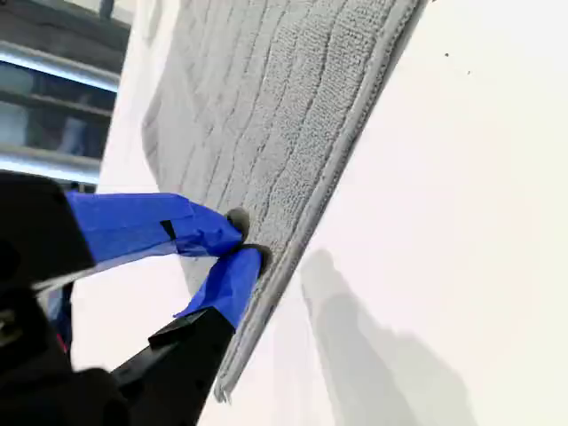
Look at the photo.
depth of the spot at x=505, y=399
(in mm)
approximately 93 millimeters
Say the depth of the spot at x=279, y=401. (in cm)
approximately 16.8 centimeters
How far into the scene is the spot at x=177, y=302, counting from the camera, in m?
approximately 0.277 meters
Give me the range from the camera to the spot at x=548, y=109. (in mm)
approximately 89 millimeters
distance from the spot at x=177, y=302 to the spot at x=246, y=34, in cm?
approximately 17.8 centimeters
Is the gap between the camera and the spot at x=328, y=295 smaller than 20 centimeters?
yes
